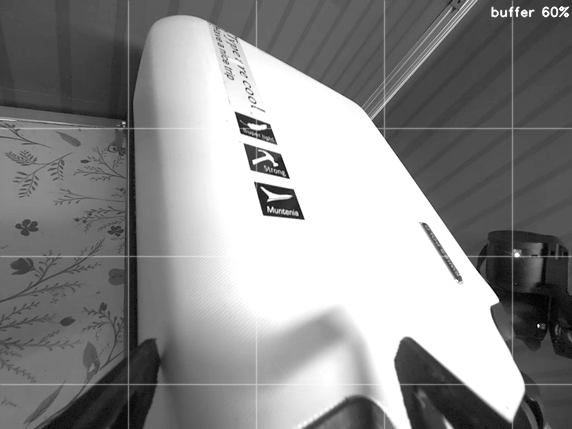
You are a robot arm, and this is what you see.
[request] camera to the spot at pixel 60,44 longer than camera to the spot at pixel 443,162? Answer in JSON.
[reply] {"estimate": false}
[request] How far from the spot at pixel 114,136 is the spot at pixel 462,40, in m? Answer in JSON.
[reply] {"estimate_m": 0.768}
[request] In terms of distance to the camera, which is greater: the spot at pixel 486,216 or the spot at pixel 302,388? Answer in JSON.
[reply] {"estimate": "spot at pixel 486,216"}
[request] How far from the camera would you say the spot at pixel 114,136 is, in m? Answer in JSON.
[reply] {"estimate_m": 0.344}
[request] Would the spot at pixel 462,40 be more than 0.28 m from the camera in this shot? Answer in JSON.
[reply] {"estimate": true}
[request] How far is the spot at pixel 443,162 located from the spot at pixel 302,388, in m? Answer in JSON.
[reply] {"estimate_m": 0.718}
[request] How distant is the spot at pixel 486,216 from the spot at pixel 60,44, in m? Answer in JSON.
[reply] {"estimate_m": 0.848}
